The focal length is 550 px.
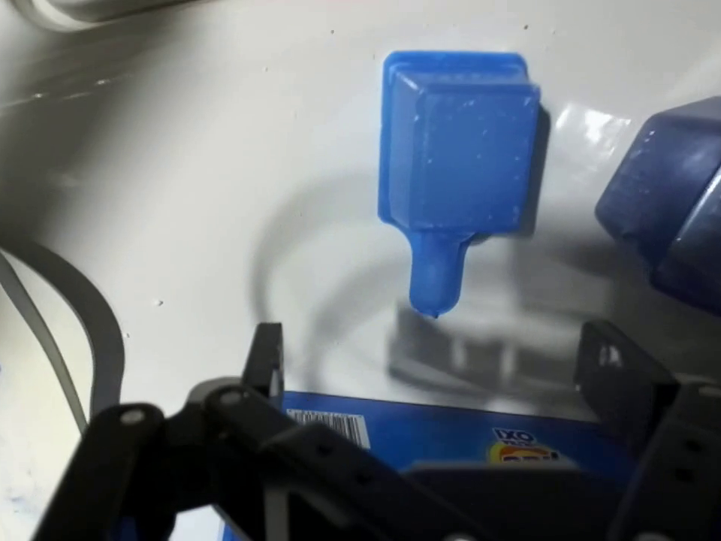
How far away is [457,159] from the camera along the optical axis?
0.211 m

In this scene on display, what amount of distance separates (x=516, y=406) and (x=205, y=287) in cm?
18.4

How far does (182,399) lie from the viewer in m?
0.292

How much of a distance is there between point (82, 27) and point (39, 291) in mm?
116

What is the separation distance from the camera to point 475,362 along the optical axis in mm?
302

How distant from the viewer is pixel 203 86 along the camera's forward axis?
0.236 m

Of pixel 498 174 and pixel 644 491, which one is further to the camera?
pixel 498 174

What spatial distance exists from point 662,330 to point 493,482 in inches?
10.05

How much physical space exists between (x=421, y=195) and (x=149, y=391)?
180mm

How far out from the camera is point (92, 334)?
25.4 centimetres

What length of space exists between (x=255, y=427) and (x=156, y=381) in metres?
0.205

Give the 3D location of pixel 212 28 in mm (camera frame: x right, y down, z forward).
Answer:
(-62, -102, 230)

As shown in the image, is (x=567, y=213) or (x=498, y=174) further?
(x=567, y=213)

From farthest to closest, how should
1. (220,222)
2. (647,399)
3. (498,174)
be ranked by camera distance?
(220,222) > (498,174) > (647,399)

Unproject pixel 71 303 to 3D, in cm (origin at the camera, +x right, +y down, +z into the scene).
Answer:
(-13.3, 1.5, 24.6)

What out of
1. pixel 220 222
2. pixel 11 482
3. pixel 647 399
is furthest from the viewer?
pixel 11 482

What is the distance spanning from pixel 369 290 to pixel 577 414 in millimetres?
145

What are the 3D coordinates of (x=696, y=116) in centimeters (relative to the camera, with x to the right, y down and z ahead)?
(13.7, -6.3, 23.3)

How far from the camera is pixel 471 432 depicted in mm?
289

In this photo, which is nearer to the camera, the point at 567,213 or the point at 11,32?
the point at 11,32

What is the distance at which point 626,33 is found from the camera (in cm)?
24.7

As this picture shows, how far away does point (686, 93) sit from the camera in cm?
26.0

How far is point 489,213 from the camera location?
0.221 m
